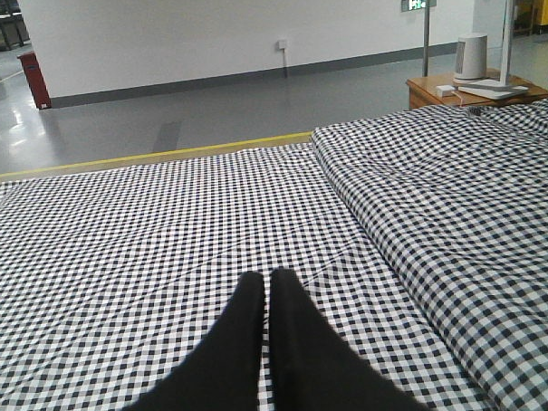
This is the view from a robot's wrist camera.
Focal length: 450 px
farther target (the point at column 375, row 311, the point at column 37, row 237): the point at column 37, row 237
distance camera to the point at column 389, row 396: 7 cm
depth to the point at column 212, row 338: 8 cm
